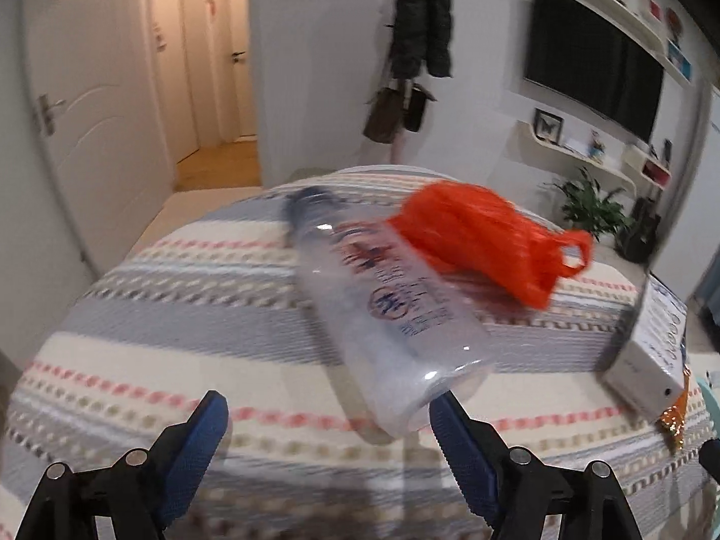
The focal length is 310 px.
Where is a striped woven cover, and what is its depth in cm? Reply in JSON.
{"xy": [316, 525], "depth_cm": 10.9}
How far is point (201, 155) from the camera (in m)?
2.462
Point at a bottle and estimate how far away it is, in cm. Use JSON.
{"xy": [409, 339], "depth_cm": 11.6}
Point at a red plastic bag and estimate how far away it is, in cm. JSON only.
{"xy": [459, 225], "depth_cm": 16.0}
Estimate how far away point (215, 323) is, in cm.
17.8
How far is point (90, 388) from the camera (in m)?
0.145
